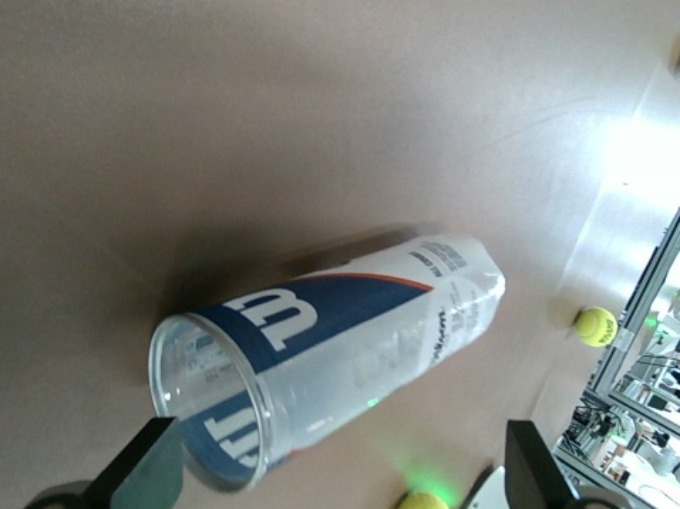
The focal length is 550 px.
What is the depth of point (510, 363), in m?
0.735
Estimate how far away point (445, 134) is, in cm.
35.5
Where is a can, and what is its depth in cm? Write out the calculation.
Position in the image: (346, 347)
Edges: (289, 282), (371, 407)
Span in pixels = sqrt((371 - 289)**2 + (407 - 282)**2) = 149 px
True span ~ 6.8 cm
Distance = focal length * true span / span in pixels = 550 * 6.8 / 149 = 25.1 cm
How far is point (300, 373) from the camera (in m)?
0.216
